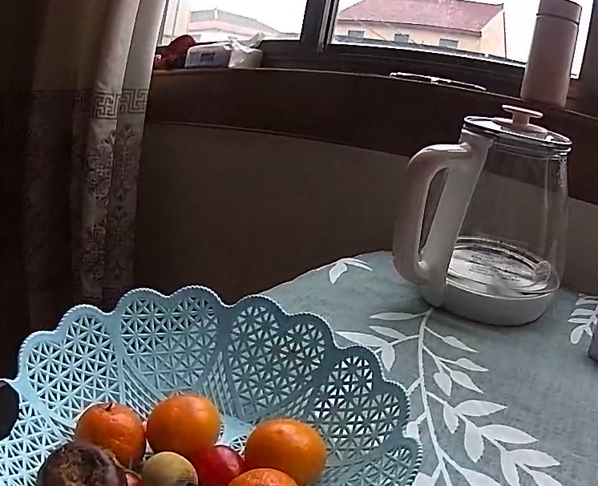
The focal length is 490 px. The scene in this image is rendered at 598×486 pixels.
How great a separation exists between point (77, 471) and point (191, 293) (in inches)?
6.01

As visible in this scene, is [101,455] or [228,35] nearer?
[101,455]

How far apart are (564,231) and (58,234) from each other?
1.008 metres

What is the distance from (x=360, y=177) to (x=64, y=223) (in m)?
0.689

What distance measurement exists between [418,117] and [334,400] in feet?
1.682

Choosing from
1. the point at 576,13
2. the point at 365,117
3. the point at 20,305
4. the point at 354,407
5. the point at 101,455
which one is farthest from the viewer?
the point at 20,305

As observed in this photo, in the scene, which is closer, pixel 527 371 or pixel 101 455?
pixel 101 455

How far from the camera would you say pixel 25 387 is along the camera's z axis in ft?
0.736

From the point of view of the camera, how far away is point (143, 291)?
306 mm

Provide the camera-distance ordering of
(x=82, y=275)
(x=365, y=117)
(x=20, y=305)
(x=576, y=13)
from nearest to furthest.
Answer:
(x=576, y=13)
(x=365, y=117)
(x=82, y=275)
(x=20, y=305)

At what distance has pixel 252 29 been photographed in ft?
3.251

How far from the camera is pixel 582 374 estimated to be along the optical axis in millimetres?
355

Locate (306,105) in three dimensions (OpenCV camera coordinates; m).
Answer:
(0.005, -0.226, 0.792)

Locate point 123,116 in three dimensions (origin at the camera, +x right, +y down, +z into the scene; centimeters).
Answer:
(-34.9, -25.5, 90.8)

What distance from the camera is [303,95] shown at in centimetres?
79.2

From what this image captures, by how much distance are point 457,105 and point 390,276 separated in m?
0.289

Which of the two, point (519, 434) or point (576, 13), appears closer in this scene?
point (519, 434)

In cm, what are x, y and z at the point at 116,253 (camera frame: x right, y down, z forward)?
(-37.6, 0.7, 97.0)

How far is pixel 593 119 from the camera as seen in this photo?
554 millimetres

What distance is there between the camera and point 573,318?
0.463 metres

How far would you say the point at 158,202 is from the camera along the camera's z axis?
1.032 metres

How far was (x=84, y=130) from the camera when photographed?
3.011 feet

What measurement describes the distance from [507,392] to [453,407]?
1.97 inches
